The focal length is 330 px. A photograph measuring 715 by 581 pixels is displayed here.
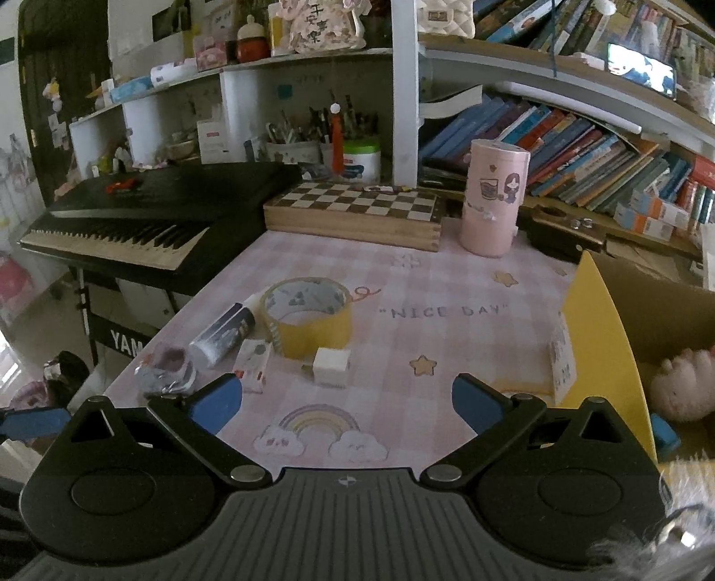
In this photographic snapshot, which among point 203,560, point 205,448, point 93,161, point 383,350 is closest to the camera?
point 203,560

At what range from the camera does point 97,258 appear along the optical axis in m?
0.522

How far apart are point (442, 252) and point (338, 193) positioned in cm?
20.5

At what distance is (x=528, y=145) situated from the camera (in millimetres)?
529

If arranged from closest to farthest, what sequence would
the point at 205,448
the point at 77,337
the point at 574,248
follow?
the point at 205,448
the point at 574,248
the point at 77,337

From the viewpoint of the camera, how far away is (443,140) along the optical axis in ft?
1.927

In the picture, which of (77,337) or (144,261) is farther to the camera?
(77,337)

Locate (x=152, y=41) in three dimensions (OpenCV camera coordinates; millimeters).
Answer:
(-680, -903, 769)

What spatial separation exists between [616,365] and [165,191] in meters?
0.807

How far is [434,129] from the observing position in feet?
1.951

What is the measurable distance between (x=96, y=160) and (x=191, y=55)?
1.827 ft

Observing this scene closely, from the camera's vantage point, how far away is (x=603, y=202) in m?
0.522

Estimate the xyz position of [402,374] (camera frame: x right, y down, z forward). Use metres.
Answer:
(0.053, 0.072, 0.300)

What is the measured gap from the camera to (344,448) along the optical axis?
0.242 metres

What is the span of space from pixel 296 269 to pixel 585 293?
13.94 inches

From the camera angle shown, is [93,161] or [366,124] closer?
[366,124]

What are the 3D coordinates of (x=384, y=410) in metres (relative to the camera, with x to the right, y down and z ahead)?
(0.034, 0.096, 0.270)

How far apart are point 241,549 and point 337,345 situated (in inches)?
11.29

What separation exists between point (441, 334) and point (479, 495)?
0.303 m

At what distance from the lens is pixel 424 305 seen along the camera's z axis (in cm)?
38.0

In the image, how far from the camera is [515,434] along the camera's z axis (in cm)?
6.6

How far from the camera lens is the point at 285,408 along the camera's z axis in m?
0.274

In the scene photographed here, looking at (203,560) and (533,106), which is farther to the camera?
(533,106)
